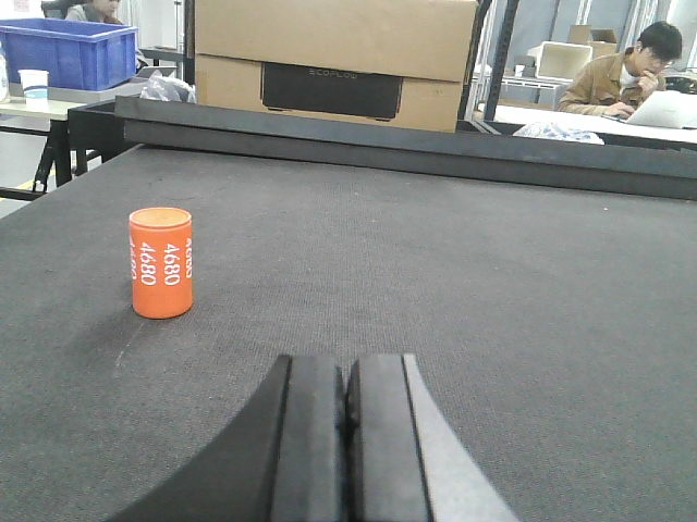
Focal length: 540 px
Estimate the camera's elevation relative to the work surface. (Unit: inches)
The camera is at 8.9 in.

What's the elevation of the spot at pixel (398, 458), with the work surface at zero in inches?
It's 6.6 in up.

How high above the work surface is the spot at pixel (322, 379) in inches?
It's 6.5 in up.

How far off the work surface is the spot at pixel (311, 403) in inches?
Its height is 6.5 in.

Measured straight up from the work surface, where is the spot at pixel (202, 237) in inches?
Its height is 0.0 in.

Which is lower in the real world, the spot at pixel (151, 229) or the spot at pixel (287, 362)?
The spot at pixel (151, 229) is lower.

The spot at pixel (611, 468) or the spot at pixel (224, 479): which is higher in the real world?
It's the spot at pixel (224, 479).

